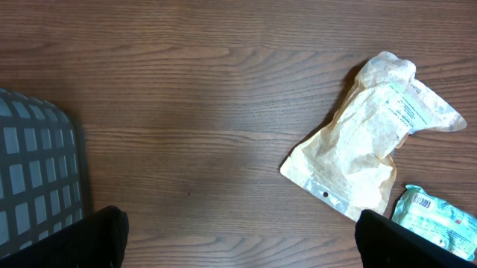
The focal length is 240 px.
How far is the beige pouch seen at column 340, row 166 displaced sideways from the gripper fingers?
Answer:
138mm right
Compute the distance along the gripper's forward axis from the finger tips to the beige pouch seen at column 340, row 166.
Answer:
~208mm
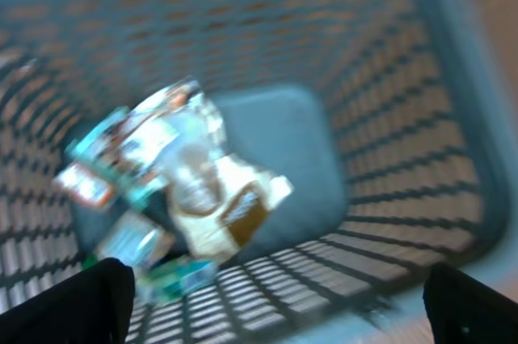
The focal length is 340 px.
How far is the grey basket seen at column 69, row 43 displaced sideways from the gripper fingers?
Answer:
183mm left
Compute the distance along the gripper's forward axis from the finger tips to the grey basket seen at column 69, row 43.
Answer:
~239mm
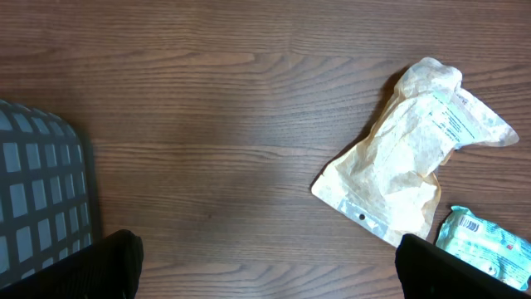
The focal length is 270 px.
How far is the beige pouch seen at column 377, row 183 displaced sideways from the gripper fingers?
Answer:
136mm right
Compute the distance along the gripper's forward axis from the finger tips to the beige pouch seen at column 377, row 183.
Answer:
~209mm
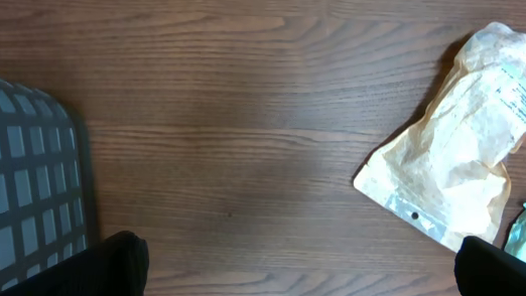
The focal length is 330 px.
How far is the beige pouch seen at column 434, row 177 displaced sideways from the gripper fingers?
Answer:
138mm right
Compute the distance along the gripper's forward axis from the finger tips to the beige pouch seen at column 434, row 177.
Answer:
~207mm
